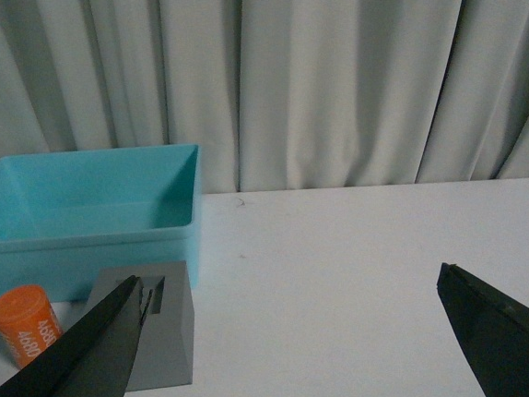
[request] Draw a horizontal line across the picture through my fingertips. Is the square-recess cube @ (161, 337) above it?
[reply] No
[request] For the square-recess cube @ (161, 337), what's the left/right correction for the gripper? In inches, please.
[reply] Left: 3.2 inches
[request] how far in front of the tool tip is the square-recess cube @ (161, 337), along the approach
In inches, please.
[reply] 5.2 inches
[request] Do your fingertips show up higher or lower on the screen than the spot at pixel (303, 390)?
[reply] Higher
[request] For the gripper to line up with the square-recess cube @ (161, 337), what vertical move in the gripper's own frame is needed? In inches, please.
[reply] Down: 7.4 inches
